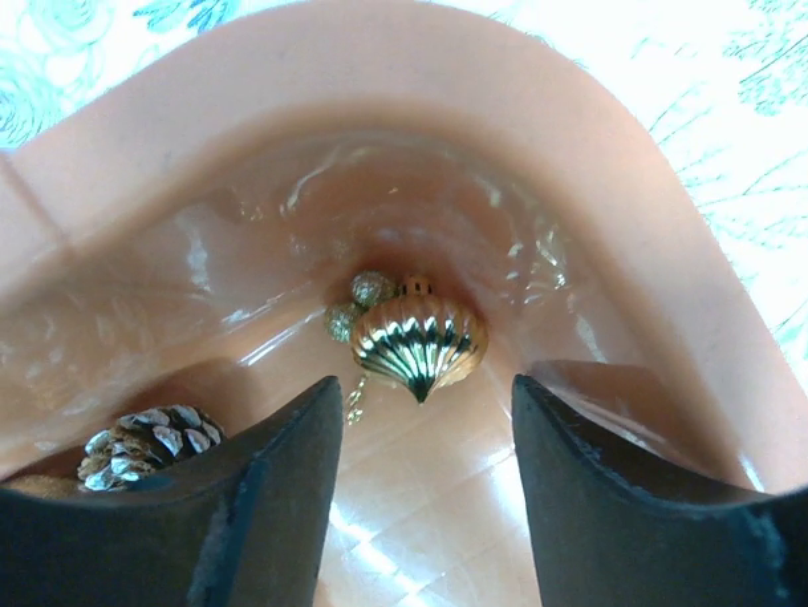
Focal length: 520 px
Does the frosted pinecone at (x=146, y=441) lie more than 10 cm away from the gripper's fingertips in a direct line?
No
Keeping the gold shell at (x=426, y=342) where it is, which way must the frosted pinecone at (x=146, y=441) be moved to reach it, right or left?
right
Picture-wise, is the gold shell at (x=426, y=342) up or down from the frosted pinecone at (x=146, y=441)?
up
